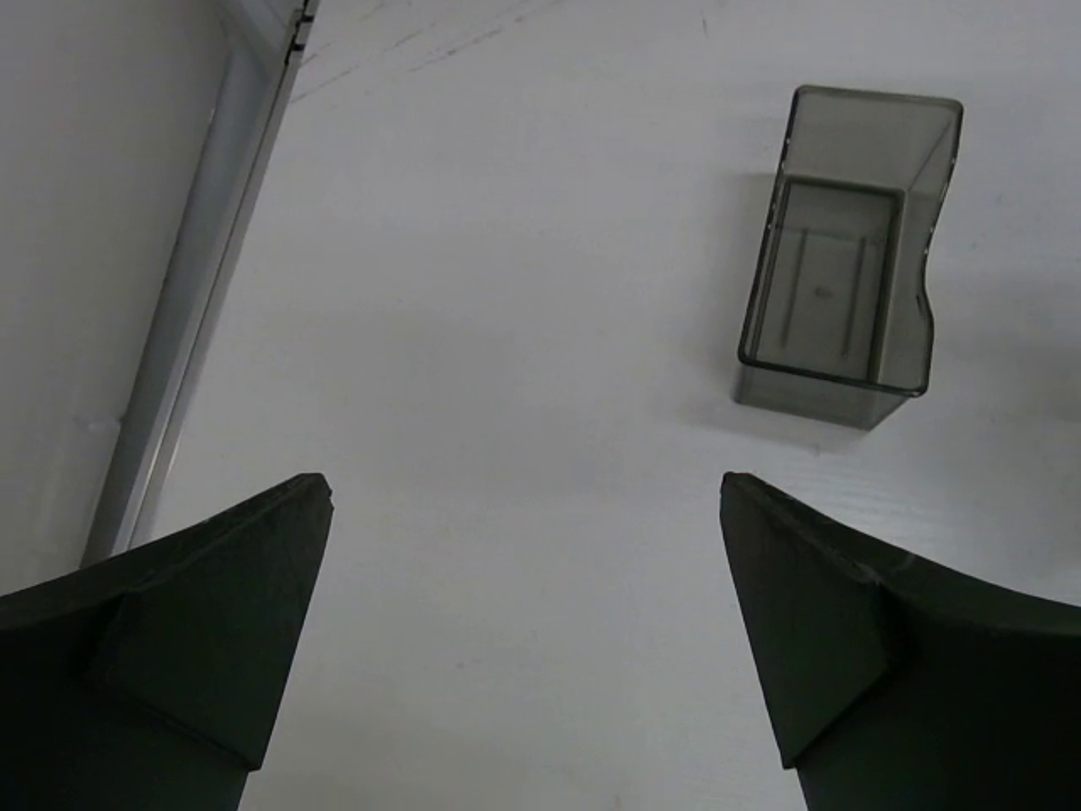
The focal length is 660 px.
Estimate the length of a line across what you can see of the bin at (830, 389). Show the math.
Real size ~ 16.6 cm
Edges: (826, 419), (867, 92)
Apparent size = sqrt((867 - 826)**2 + (419 - 92)**2) = 330 px
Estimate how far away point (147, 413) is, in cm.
47.9
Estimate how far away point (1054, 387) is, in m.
0.331
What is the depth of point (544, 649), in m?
0.328
